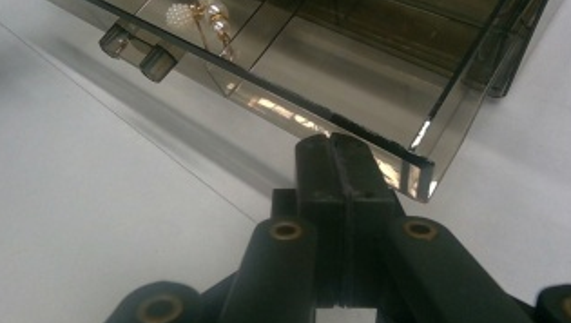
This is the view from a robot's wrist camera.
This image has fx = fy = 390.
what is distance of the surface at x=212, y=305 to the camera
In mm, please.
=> 63 millimetres
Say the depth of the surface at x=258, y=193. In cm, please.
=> 16.3 centimetres
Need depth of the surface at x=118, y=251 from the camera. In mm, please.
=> 165 millimetres
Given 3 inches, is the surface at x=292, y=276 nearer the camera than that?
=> Yes
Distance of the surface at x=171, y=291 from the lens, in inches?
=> 2.4 inches
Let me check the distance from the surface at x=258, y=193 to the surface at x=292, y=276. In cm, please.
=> 10.2 centimetres
